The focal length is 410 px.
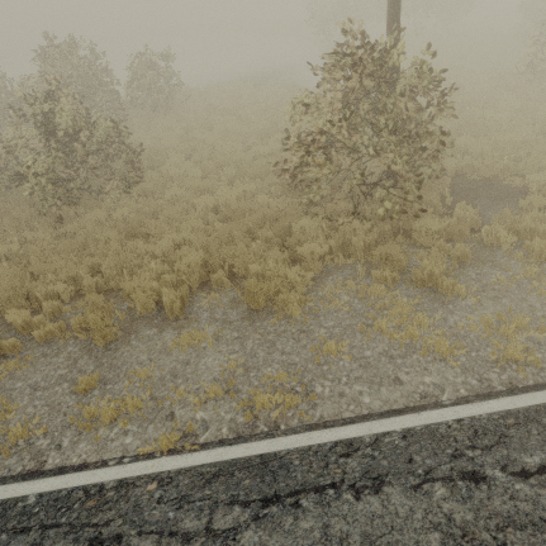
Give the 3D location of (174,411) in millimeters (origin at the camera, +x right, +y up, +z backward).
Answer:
(-1231, -1757, -5337)

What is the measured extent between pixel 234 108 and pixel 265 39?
1370 inches

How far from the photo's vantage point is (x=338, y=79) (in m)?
7.08

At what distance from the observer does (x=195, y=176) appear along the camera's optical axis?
1148 cm

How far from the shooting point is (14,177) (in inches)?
417

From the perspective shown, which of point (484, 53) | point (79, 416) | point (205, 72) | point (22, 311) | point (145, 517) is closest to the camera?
point (145, 517)

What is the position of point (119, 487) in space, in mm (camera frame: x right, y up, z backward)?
(-1579, -2239, -4452)

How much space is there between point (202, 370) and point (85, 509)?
6.67 ft

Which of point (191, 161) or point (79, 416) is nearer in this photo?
point (79, 416)

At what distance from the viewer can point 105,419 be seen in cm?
526

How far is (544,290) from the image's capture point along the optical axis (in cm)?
586

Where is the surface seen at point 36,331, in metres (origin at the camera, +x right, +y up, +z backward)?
(-3.72, -0.92, -6.84)

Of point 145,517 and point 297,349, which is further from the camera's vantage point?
point 297,349

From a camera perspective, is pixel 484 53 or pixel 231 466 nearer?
pixel 231 466

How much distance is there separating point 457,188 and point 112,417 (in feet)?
28.9

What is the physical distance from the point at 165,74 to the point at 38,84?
5001 millimetres

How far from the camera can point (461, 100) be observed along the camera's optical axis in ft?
46.3

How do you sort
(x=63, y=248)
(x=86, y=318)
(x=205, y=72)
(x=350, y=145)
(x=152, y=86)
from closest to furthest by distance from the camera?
(x=86, y=318), (x=350, y=145), (x=63, y=248), (x=152, y=86), (x=205, y=72)

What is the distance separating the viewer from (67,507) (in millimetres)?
4369

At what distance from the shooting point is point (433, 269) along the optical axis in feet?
20.9

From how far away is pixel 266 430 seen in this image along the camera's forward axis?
4820 millimetres

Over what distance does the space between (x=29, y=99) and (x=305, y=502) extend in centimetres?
1065
